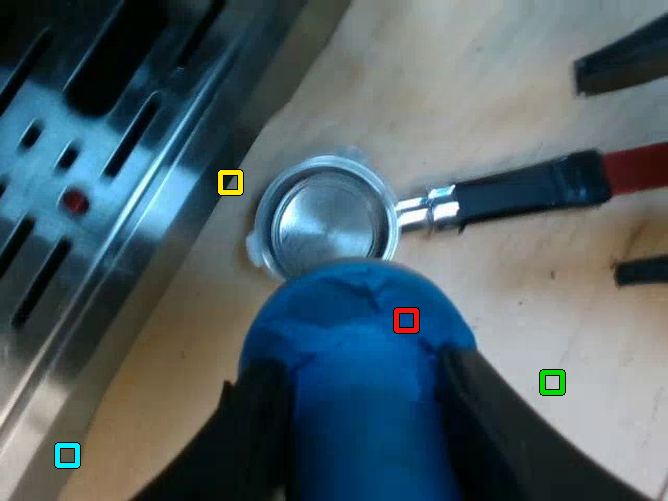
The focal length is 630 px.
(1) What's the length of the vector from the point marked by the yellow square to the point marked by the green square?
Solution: ~17.9cm
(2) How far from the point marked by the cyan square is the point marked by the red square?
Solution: ~20.0cm
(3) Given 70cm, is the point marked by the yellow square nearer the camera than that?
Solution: Yep
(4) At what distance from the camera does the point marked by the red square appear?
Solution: ~11.8cm
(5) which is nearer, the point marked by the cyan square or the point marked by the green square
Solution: The point marked by the cyan square
